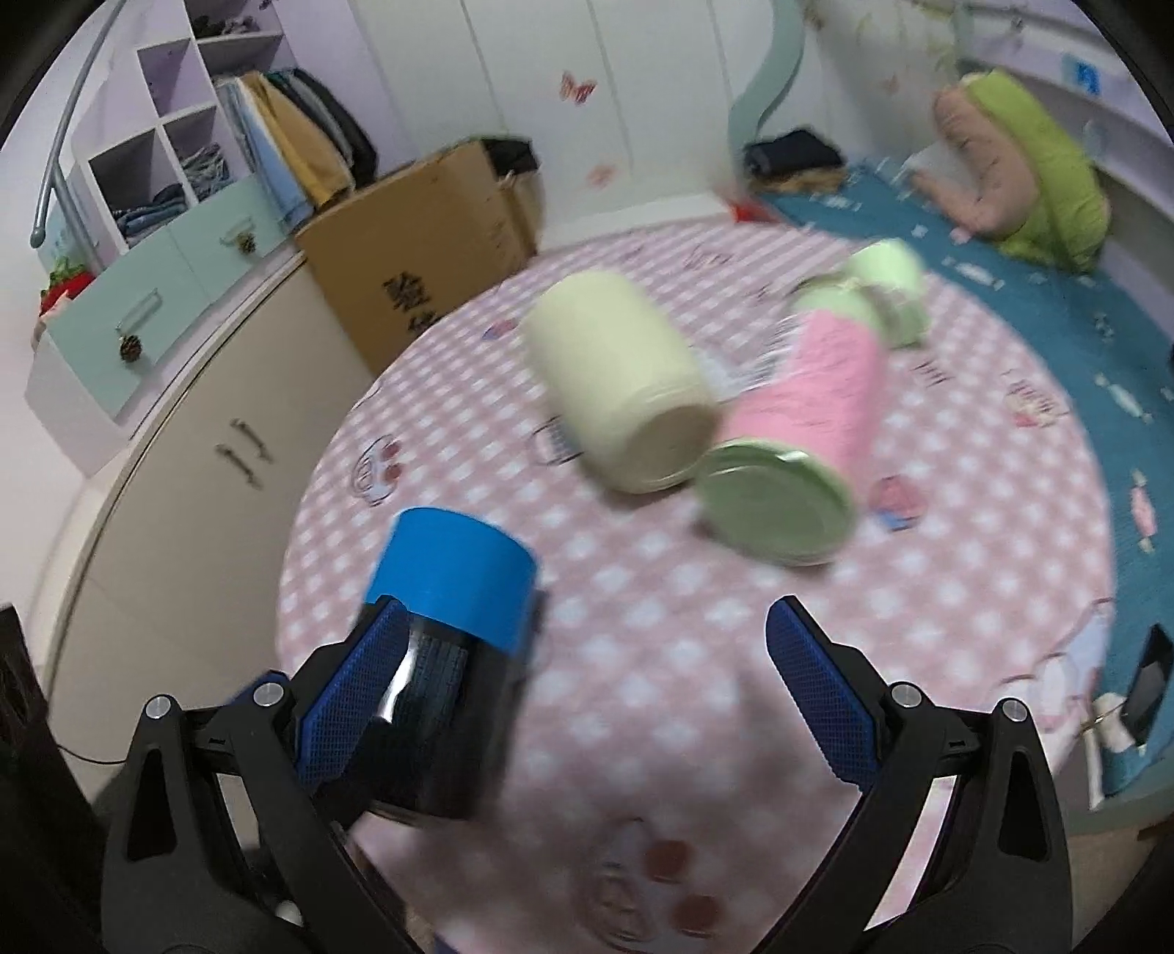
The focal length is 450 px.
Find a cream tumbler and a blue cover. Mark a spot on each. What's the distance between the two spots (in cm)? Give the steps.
Cream tumbler: pixel (621, 376), depth ≈ 18.4 cm
Blue cover: pixel (462, 574), depth ≈ 14.8 cm
Offset in the image plane ≈ 9.4 cm
Depth offset = 18.4 - 14.8 = 3.6 cm
Total distance = √(offset in the image plane² + depth offset²) = √(9.4² + 3.6²) = 10.1 cm
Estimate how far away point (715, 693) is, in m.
0.154
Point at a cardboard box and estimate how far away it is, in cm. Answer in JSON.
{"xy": [417, 243], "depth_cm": 87.7}
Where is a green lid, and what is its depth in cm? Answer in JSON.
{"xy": [772, 501], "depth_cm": 15.3}
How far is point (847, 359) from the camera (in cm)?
15.7
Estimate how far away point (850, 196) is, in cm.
107.7
